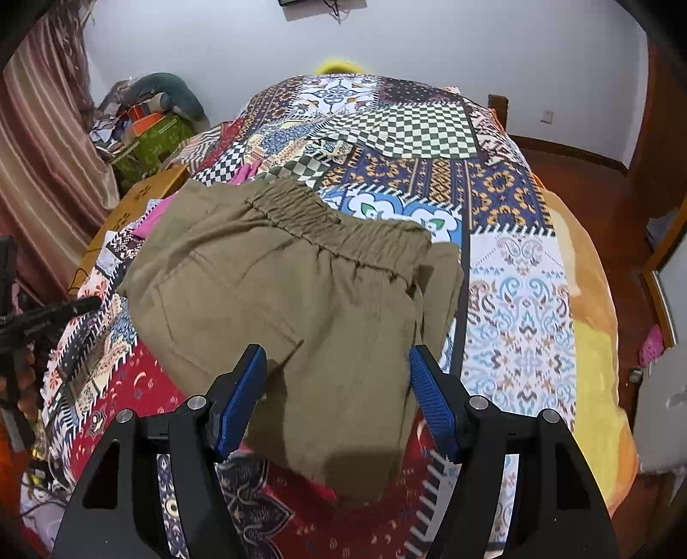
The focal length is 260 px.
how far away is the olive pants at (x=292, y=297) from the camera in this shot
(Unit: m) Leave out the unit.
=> 0.147
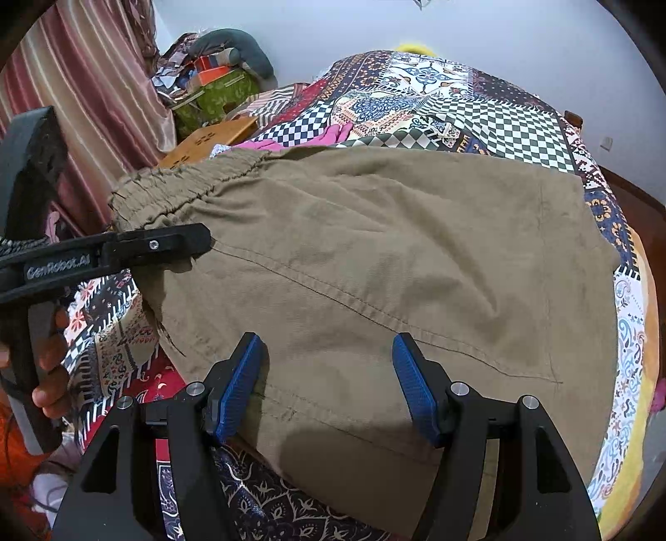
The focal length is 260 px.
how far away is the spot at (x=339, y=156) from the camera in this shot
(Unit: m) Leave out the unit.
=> 0.238
